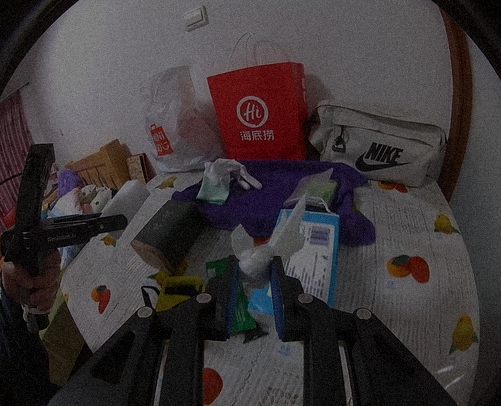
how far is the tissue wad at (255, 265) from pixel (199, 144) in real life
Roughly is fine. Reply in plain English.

19 inches

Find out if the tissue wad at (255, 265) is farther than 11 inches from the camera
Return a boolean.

False

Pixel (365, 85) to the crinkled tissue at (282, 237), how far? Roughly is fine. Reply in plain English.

Looks like 20 inches.

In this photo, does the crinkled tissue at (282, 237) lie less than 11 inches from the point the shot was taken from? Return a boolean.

True

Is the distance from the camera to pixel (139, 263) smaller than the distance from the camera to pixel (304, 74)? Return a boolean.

True

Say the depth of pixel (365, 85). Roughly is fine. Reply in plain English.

I'd estimate 15 inches.

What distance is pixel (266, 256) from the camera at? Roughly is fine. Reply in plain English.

About 5 inches.

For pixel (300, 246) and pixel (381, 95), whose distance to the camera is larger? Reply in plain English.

Pixel (381, 95) is the more distant one.

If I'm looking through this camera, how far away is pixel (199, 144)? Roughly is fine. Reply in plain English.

Roughly 20 inches.

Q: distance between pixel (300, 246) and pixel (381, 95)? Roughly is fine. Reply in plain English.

Approximately 20 inches.

